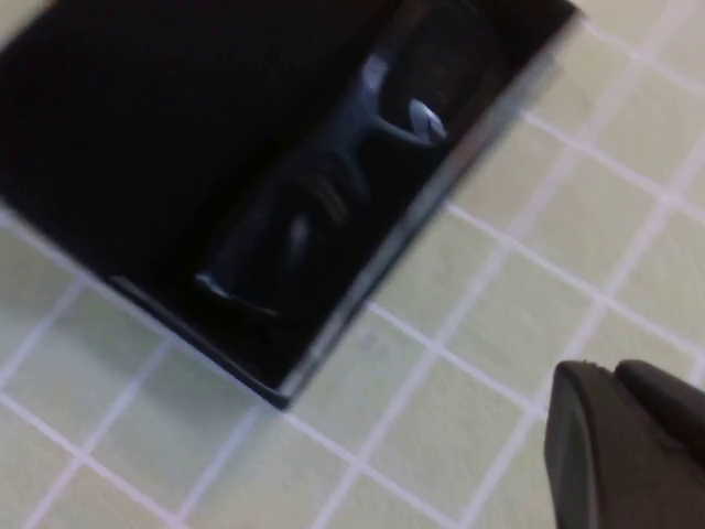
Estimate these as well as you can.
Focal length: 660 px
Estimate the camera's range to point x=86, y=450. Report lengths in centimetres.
The depth is 22.9 centimetres.
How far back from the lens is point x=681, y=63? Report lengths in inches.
Maybe 10.3 inches.
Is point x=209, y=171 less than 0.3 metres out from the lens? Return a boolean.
True
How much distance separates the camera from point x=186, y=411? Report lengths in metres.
Roughly 0.231 metres from the viewpoint.
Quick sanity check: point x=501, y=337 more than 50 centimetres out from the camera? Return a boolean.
False
